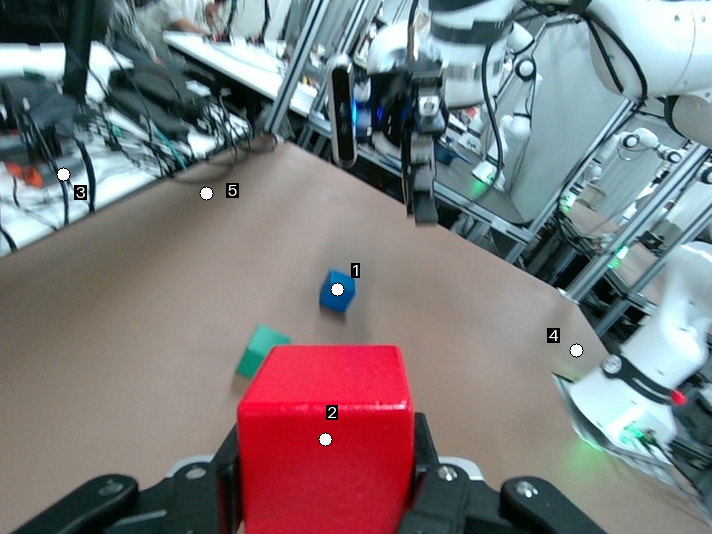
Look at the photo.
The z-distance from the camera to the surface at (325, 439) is 12 cm.
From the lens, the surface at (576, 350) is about 117 cm away.
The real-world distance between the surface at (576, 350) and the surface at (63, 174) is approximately 123 cm.
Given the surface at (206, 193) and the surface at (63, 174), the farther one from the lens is the surface at (206, 193).
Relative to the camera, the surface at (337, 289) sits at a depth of 74 cm.
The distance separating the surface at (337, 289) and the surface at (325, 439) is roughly 62 cm.
